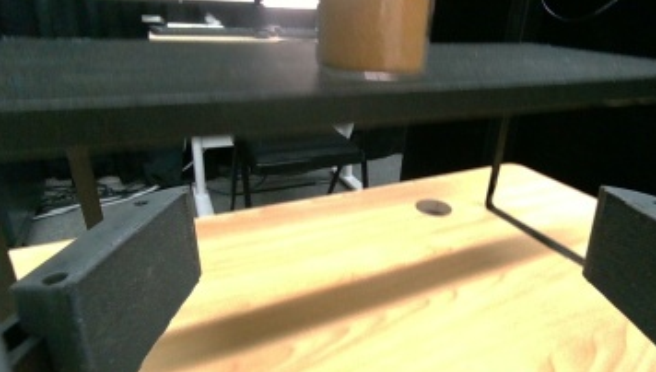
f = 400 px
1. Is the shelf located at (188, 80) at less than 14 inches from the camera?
Yes.
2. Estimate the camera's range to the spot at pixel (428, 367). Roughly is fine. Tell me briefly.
About 10 inches from the camera.
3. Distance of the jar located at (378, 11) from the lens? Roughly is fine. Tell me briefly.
About 7 inches.
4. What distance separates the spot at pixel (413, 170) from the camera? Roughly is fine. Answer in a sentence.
It's 72 inches away.
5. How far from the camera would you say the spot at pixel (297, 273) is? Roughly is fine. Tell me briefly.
Around 13 inches.
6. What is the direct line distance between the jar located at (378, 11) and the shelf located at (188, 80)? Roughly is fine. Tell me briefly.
Just about 4 inches.
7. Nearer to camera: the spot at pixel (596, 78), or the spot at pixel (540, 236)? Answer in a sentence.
The spot at pixel (596, 78) is closer to the camera.
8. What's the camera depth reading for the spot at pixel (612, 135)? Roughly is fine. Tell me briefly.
Estimated at 45 inches.
